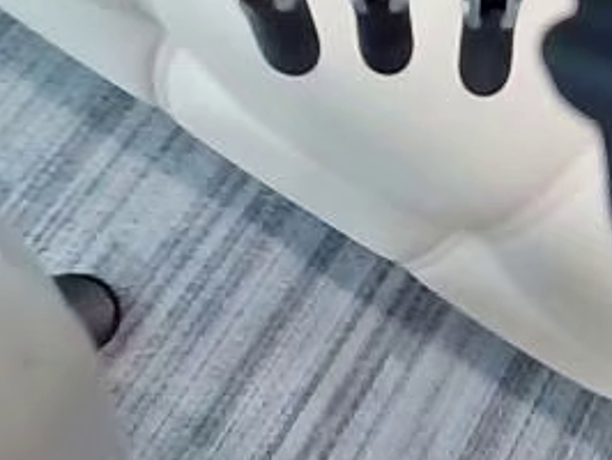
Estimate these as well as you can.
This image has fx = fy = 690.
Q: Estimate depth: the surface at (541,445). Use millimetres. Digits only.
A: 592
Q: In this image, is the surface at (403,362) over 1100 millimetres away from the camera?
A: no
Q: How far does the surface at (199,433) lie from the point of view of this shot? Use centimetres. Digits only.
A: 58.7
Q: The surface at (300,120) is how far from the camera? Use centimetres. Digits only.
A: 38.7
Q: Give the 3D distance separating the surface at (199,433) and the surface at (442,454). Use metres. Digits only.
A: 0.198
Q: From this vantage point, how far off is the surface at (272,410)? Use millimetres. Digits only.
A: 592
